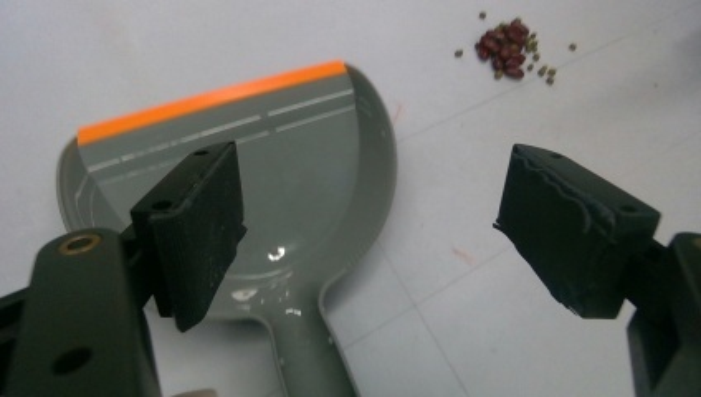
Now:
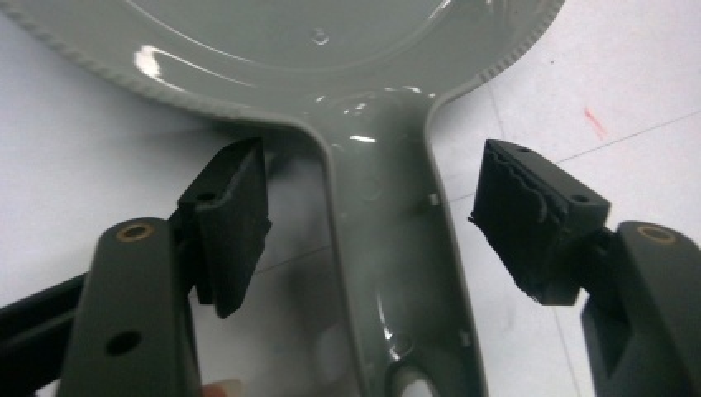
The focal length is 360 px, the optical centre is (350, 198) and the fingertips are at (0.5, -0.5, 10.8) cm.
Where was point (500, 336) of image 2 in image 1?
out of view
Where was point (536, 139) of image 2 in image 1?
[423, 276]
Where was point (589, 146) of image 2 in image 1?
[462, 272]
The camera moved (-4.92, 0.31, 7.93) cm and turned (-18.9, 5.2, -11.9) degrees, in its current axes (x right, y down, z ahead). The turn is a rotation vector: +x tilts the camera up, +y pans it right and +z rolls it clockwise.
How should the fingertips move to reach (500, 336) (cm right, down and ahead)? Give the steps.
Match in image 1: out of view, so can't triangulate
Depth by eye ≈ 12.6 cm
Right of the camera = (x - centre x) × depth / focal length = (500 - 350) × 12.6 / 360 = 5.2 cm
Down from the camera = (y - centre y) × depth / focal length = (336 - 198) × 12.6 / 360 = 4.8 cm
Offset = (right, down, depth) - fingertips = (5.2, 4.8, 12.6) - (0.5, -0.5, 10.8) = (4.7, 5.3, 1.8) cm
Would closing now pinch that exact spot? no
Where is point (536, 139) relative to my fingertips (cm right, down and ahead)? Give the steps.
Match in image 1: (423, 276)
Lens distortion: small
Corrected for the turn = (423, 276) rotated by (18.9, -5.2, 11.9) degrees = (383, 166)
Shift in x = 383 - 536 = -153 px
Pixels from centre = 383 - 350 = 33 px
Depth = (focal length × move right - pixels from centre × move ahead) / shift = (360 × (-4.92) - 33 × 7.93) / (-153) = (-1771.2 - 261.69) / (-153) = -2032.89 / (-153) = 13.3 cm
Right of the camera = (x - centre x) × depth / focal length = (536 - 350) × 13.3 / 360 = 6.9 cm
Down from the camera = (y - centre y) × depth / focal length = (139 - 198) × 13.3 / 360 = -2.2 cm
Offset = (right, down, depth) - fingertips = (6.9, -2.2, 13.3) - (0.5, -0.5, 10.8) = (6.4, -1.7, 2.5) cm
Would closing now pinch that exact spot? no
